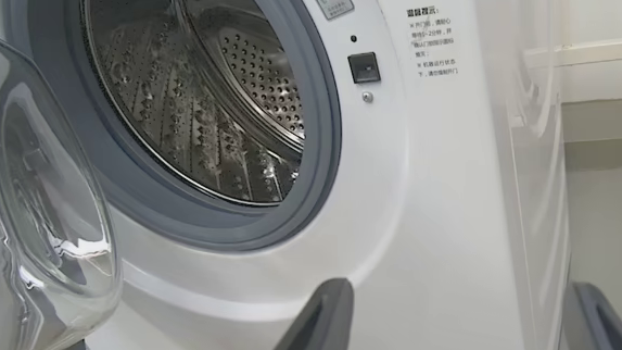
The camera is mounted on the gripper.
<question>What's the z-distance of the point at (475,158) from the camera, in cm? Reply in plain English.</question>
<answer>36.2 cm, roughly.</answer>
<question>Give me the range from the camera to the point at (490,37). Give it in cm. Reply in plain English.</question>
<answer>I'd say 33.8 cm.</answer>
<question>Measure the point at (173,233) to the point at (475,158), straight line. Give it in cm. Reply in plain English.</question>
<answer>My estimate is 32.1 cm.</answer>
